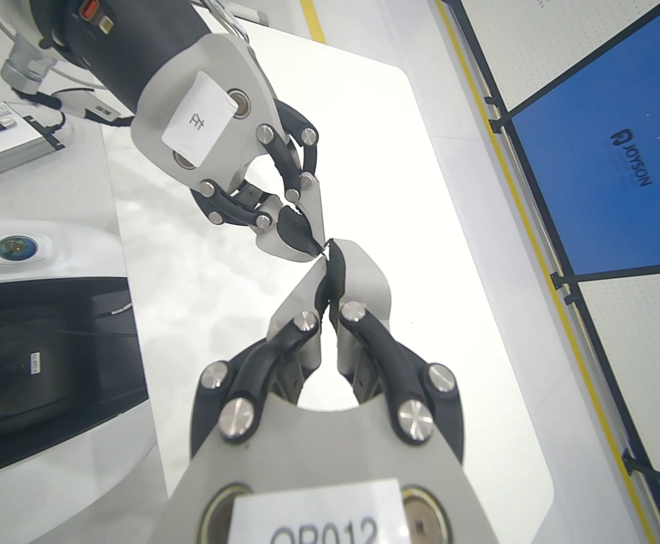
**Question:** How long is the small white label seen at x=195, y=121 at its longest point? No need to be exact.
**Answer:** 41 mm.

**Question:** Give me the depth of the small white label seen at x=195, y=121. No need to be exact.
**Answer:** 113 mm.

